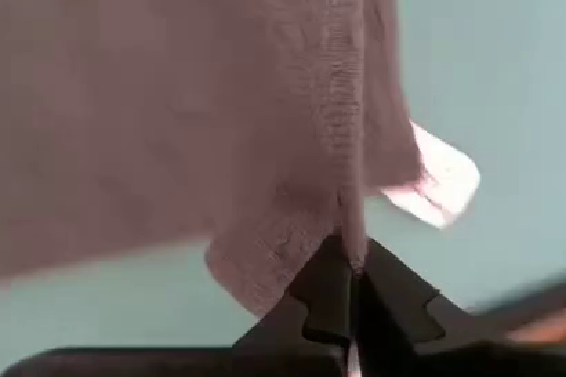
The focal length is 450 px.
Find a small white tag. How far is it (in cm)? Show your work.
Location: (434, 198)
Edge pixels: (413, 213), (450, 147)
Apparent size = √((450 − 413)² + (213 − 147)²) = 76 px
True size ≈ 3.2 cm
Depth = focal length × true size / apparent size = 450 × 3.2 / 76 = 18.9 cm
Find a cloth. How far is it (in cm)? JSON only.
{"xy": [127, 82], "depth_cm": 15.4}
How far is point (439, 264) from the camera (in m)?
0.20
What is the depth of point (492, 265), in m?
0.20
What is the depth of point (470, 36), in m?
0.18
